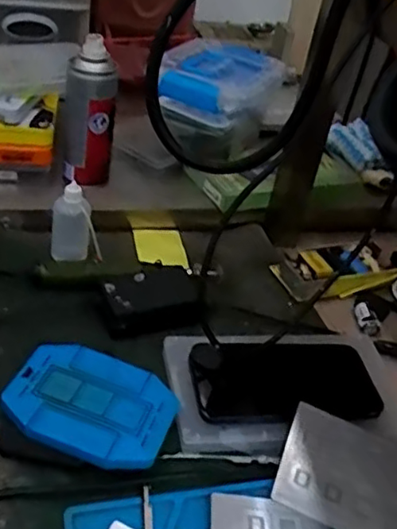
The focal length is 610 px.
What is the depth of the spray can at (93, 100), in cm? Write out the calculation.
Opposite edges: (95, 33), (83, 186)
True span ≈ 16.0 cm
Apparent span = √((95 − 83)² + (186 − 33)²) = 153 px
Depth = focal length × true span ÷ apparent span = 610 × 16.0 ÷ 153 = 63.8 cm
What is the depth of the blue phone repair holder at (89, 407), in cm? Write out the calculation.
Opposite edges: (11, 379), (164, 440)
True span ≈ 12.2 cm
Apparent span = √((164 − 11)² + (440 − 379)²) = 165 px
Depth = focal length × true span ÷ apparent span = 610 × 12.2 ÷ 165 = 45.1 cm
